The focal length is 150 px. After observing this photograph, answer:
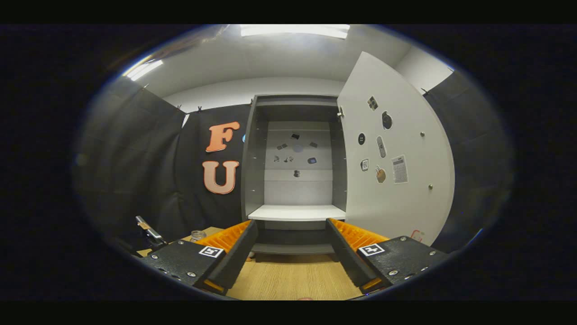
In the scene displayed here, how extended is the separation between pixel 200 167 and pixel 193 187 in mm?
193

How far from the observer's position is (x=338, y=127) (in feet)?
2.110

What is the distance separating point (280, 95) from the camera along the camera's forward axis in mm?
615

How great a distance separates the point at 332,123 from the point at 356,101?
0.372m

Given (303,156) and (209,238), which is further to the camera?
(303,156)

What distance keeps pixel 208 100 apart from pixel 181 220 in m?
1.591

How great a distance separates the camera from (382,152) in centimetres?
26.8

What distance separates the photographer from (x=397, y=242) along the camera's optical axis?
6.5cm

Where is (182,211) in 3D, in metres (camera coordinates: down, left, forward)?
(0.403, 0.849, 0.856)

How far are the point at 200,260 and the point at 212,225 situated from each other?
112.8 centimetres

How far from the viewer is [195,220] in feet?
2.933

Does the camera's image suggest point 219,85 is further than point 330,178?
Yes

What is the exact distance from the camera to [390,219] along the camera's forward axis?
0.215 meters

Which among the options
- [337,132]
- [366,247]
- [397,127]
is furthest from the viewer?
[337,132]

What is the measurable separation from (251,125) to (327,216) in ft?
1.604

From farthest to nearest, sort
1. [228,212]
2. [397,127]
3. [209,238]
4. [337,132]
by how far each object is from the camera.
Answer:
[228,212] → [337,132] → [397,127] → [209,238]

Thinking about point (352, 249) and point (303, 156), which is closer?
point (352, 249)

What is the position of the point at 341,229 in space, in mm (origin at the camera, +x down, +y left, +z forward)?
(68, -50, 119)

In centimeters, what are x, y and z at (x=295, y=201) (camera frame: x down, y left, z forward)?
(22.1, -3.0, 78.1)

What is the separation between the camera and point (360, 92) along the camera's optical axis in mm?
338

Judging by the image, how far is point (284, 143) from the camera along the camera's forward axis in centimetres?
83.0

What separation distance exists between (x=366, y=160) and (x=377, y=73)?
0.260m

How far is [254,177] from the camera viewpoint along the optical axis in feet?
2.009
